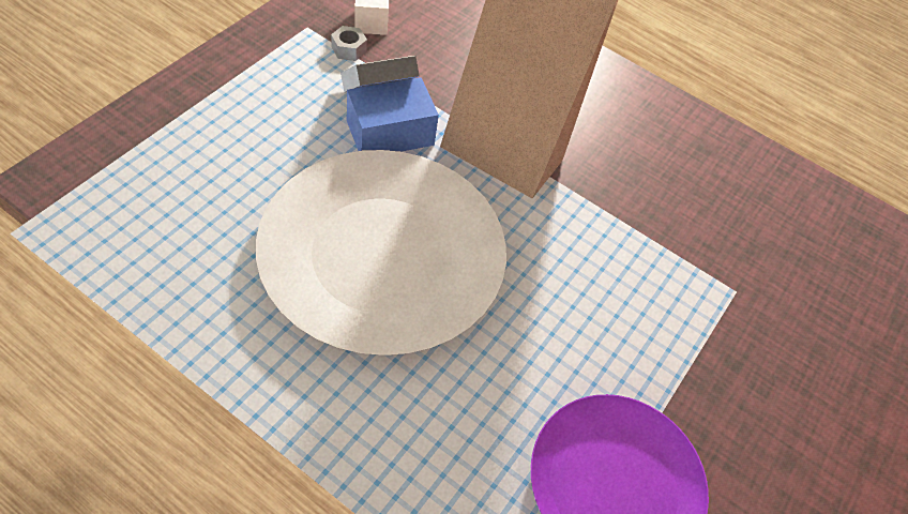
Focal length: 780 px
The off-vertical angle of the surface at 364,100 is 90 deg.
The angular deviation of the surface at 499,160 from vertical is 17 deg.
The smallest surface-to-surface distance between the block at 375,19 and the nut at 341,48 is 12mm.
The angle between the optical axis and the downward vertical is 35 deg.
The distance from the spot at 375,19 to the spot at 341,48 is 55mm.
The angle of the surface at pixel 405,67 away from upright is 47 deg.
